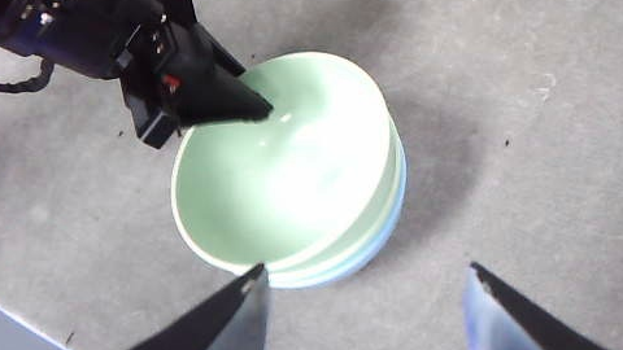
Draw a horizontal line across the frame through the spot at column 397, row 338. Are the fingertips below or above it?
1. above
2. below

1

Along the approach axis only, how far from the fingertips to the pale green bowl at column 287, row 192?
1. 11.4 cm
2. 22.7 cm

2

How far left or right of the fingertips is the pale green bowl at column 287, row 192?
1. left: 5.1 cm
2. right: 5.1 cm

1

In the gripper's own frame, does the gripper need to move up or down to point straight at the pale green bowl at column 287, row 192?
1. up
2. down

2

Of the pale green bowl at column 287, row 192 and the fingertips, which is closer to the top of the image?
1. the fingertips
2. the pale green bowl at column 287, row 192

2

